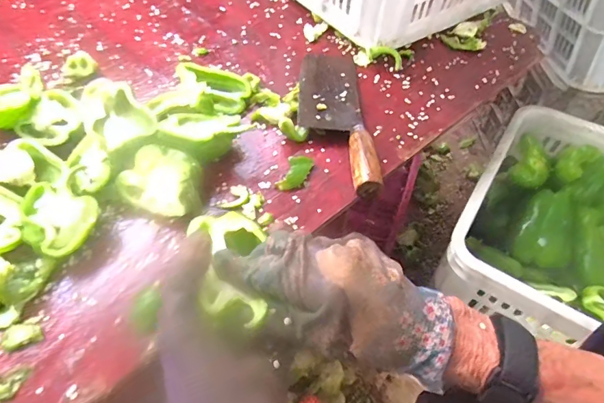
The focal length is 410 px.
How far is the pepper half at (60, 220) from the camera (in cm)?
40.8
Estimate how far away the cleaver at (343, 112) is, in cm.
52.2
